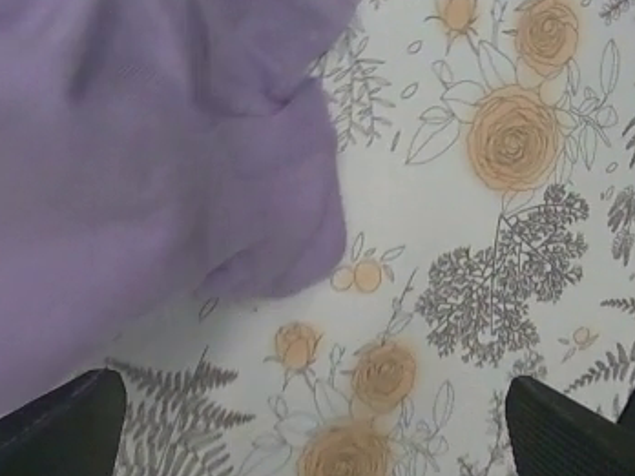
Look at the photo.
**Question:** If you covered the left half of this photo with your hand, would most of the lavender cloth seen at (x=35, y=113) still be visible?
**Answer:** No

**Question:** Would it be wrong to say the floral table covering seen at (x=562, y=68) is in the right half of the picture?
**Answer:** No

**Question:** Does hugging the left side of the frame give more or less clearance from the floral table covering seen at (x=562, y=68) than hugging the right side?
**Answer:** More

